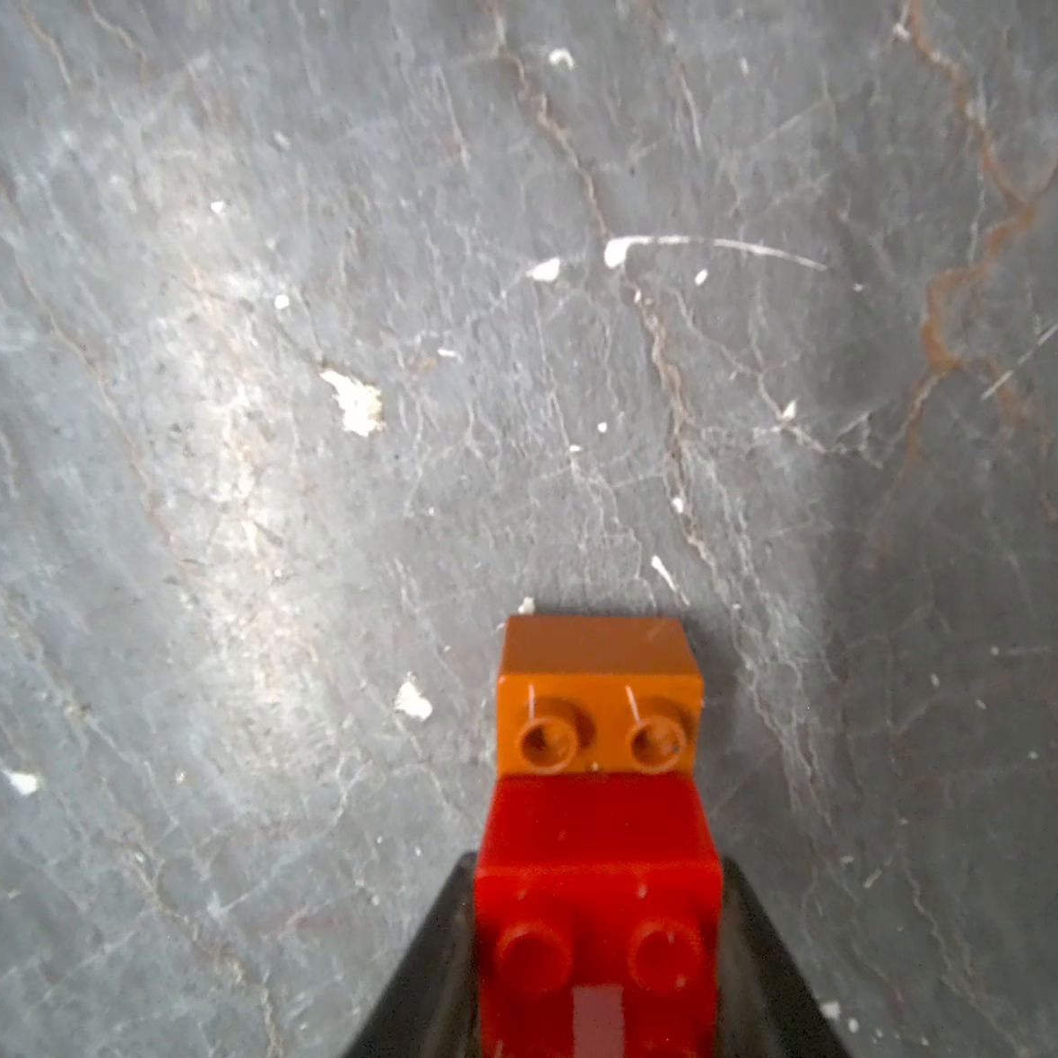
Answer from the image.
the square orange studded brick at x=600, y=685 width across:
31 mm.
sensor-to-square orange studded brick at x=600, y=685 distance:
90 mm.
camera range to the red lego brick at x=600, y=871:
76 mm.
